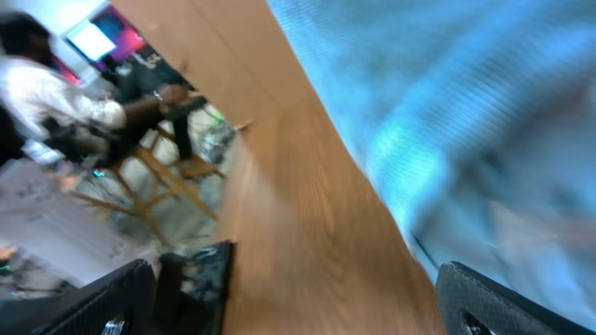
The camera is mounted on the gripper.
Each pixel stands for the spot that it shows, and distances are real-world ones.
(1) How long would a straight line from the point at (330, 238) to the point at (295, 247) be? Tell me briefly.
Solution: Somewhere around 63 millimetres.
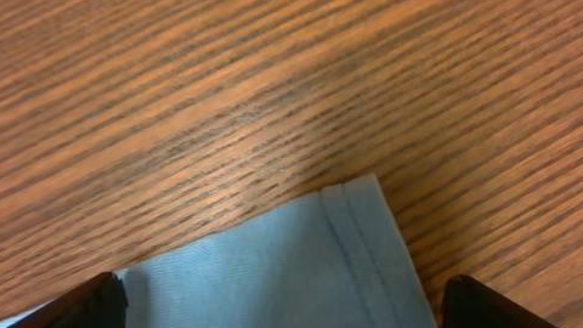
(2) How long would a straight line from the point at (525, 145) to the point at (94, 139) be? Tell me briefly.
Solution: Somewhere around 122 millimetres.
